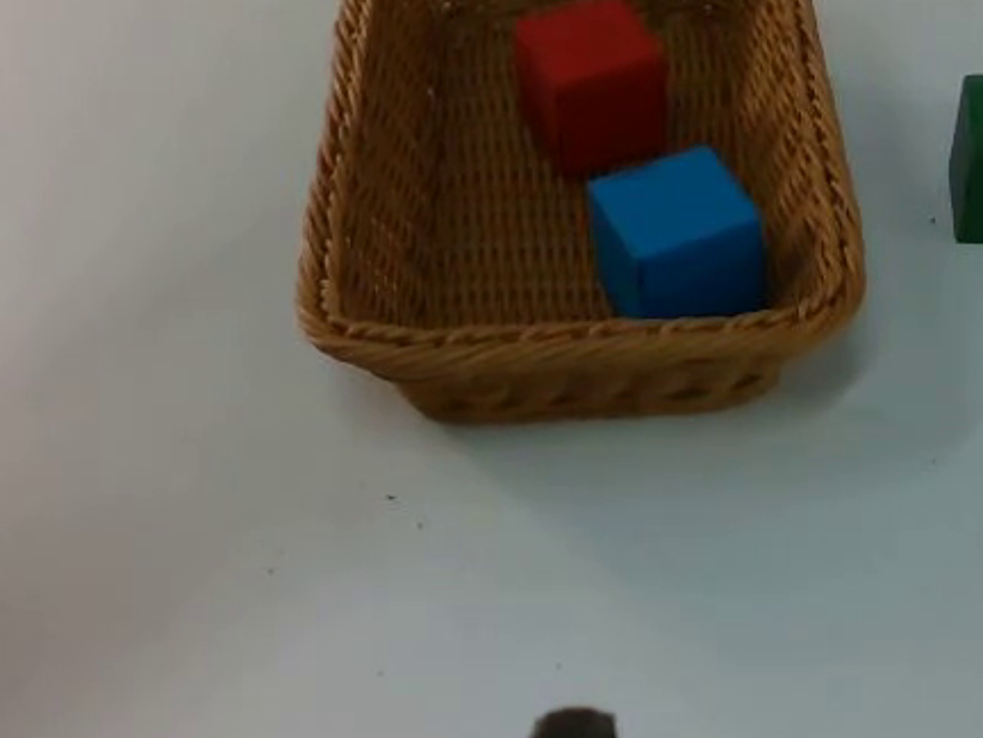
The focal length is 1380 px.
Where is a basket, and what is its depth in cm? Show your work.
Location: (353, 203)
Edges: (318, 162), (843, 141)
Apparent span = √((843 - 318)² + (162 - 141)²) = 525 px
True span ≈ 19.6 cm
Depth = focal length · true span / apparent span = 1380 · 19.6 / 525 = 51.5 cm
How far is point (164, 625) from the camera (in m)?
0.46
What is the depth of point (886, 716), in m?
0.44
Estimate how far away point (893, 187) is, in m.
0.60
